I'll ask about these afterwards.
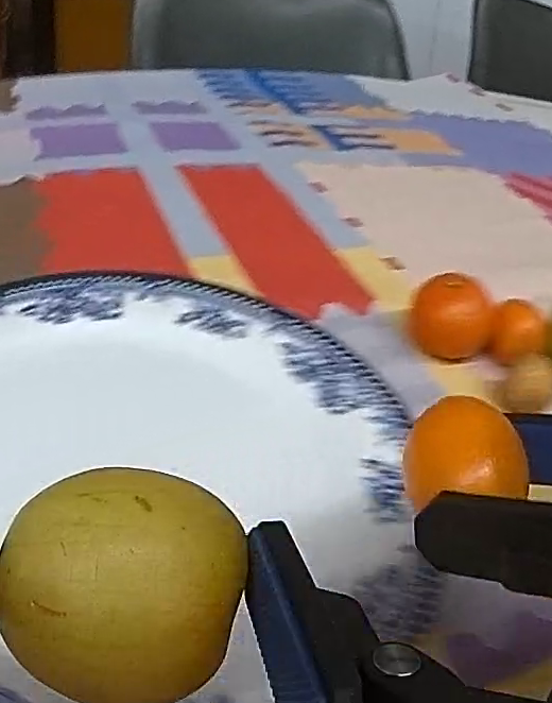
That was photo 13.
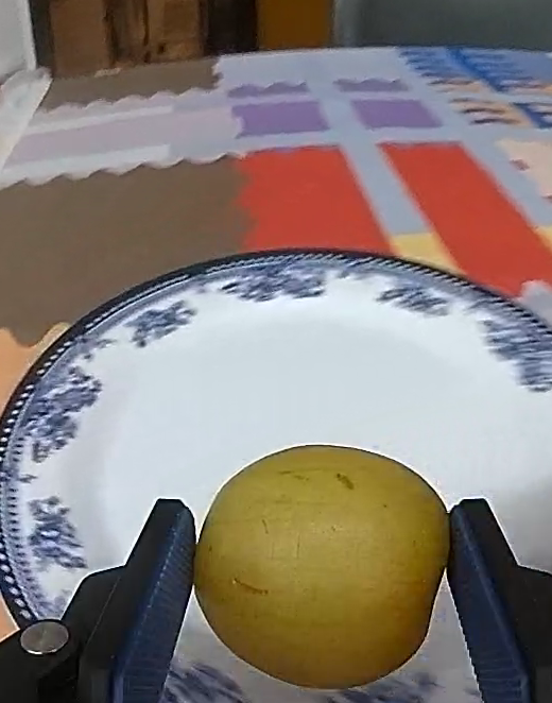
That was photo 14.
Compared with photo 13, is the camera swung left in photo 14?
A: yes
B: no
A

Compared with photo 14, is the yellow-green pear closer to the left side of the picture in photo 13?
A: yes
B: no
A

